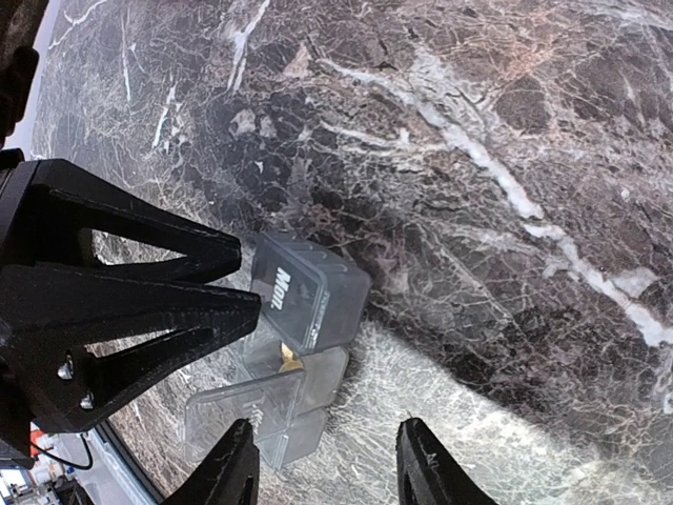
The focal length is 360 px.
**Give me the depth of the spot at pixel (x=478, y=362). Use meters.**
0.104 m

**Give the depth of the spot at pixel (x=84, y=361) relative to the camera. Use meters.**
0.089 m

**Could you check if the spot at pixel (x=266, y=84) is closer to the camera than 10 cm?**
no

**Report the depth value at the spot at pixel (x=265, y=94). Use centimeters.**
13.8 cm

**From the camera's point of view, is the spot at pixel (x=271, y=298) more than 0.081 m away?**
yes

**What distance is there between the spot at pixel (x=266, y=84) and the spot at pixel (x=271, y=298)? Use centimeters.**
8.8 cm

